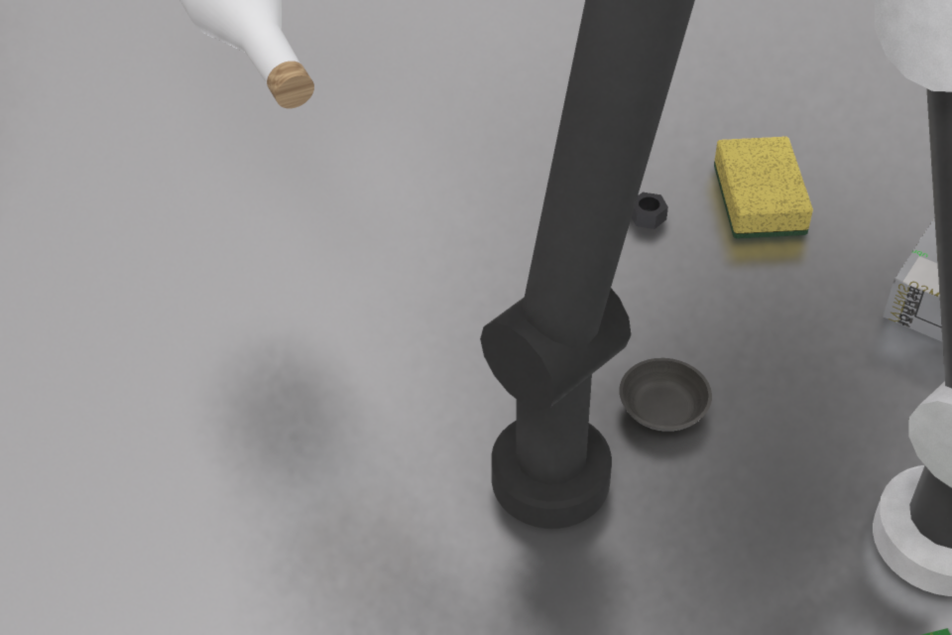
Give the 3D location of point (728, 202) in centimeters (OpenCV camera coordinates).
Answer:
(24.6, -11.2, 126.5)

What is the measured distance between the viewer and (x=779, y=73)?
4.683ft

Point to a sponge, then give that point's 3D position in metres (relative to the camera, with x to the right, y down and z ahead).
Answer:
(762, 188), at (0.276, -0.125, 1.250)

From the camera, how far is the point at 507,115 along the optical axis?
4.553 ft

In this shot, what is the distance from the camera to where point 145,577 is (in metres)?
1.007

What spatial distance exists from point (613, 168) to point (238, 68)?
81.0 cm

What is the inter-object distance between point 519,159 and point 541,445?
1.445 feet

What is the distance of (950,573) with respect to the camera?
0.958m

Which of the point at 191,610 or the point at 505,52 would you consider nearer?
the point at 191,610

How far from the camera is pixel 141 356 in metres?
1.164

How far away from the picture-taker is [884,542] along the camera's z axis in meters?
0.992

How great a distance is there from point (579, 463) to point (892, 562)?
24.8cm

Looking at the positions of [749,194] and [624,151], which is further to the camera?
[749,194]

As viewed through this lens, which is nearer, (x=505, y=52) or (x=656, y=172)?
(x=656, y=172)

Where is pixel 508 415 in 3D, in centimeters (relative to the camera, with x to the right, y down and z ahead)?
(2.8, 8.3, 110.9)

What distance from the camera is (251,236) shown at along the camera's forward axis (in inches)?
49.91

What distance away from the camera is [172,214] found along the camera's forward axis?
129.2 cm

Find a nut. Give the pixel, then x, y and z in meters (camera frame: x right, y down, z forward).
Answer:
(650, 216), at (0.168, -0.097, 1.252)

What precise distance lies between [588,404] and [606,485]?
0.091 metres
